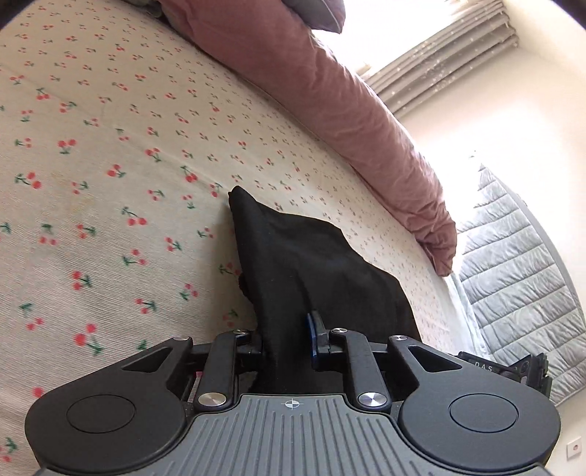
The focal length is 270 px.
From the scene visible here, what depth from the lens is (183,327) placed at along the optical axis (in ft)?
0.47

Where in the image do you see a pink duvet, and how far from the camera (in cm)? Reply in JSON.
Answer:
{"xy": [348, 110], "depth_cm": 52.5}

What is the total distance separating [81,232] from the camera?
11.9 centimetres

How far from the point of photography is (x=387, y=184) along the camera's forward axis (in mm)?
730

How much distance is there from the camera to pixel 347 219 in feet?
1.50

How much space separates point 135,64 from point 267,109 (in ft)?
0.91

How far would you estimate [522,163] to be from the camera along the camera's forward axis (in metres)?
1.32

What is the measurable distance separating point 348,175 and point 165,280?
22.72 inches

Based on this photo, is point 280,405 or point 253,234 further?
point 253,234

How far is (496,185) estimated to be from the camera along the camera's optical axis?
1373 millimetres

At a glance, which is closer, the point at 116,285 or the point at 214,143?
the point at 116,285

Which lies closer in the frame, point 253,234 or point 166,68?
point 253,234

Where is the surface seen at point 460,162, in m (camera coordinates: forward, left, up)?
(1.606, -1.177, 0.639)

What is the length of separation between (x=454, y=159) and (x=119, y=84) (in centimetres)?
205.2

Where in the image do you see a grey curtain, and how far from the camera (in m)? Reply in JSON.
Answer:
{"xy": [440, 62], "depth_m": 1.834}

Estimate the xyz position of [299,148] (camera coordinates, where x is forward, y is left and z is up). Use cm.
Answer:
(46.0, -1.0, 18.5)

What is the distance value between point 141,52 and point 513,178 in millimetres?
1985

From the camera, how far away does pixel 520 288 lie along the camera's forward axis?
1.01m

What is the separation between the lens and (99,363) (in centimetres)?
9.7

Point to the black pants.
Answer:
[308, 264]

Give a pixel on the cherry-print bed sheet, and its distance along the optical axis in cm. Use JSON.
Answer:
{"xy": [110, 165], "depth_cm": 15.2}
